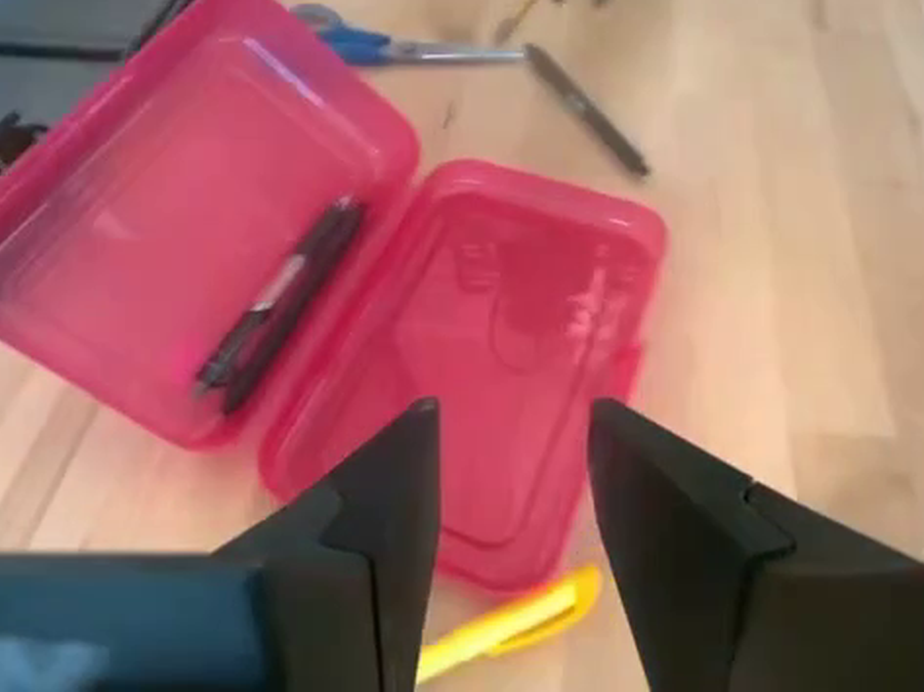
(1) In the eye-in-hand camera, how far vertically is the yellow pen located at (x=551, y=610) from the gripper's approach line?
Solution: down: 124 millimeters
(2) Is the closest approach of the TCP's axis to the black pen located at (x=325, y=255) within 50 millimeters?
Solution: no
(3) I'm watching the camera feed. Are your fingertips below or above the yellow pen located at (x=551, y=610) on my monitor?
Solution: above
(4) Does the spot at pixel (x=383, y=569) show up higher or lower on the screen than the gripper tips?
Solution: lower
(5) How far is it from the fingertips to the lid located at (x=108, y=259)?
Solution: about 249 millimeters
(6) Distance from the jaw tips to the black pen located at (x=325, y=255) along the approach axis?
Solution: about 238 millimeters
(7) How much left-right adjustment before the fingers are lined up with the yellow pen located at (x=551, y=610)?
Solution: right: 27 millimeters
